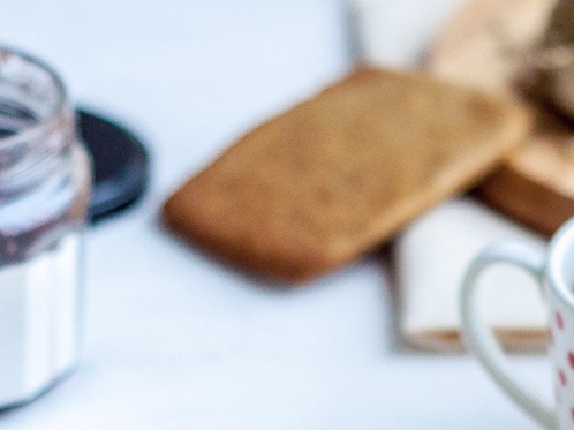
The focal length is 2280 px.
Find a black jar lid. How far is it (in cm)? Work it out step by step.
Pixel: (113, 165)
Opposite edges: (100, 115), (121, 211)
Span in pixels = sqrt((121 - 100)^2 + (211 - 115)^2) = 98 px
True span: about 3.2 cm
Depth = focal length * true span / span in pixels = 2280 * 3.2 / 98 = 74.4 cm
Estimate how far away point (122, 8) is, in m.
0.886
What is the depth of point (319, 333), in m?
0.691
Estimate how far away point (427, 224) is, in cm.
72.8
